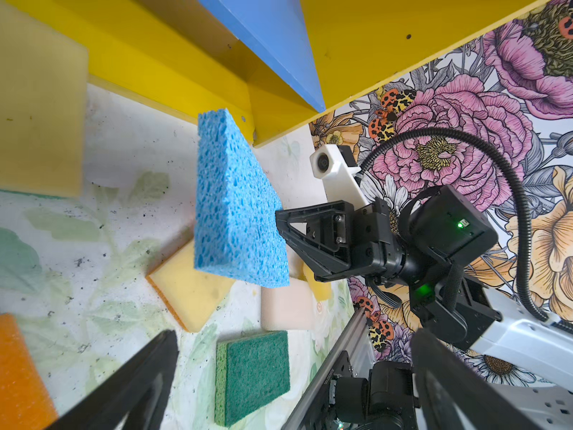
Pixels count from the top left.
> What is the depth value of the spot at (282, 55)? No need to be exact. Don't use digits.
twenty-six centimetres
> camera distance: the spot at (342, 160) less than the spot at (505, 194)?
yes
> Which sits further from the lens, the spot at (229, 186) or the spot at (23, 326)?
the spot at (23, 326)
> Distance between the spot at (505, 194) and the spot at (527, 170) please
No need to be exact. Don't use digits.
six centimetres
> How far off is the spot at (342, 27) from whoever took this picture? No need to be exact. Don't use digits.
thirty-four centimetres
> What's the as-the-crow-flies distance from the spot at (342, 160) to the spot at (342, 27)? No need to be exact. Don't use digits.
twenty-one centimetres
> what depth is the spot at (527, 170) at
No need to be exact. Don't use digits.
fifty-three centimetres
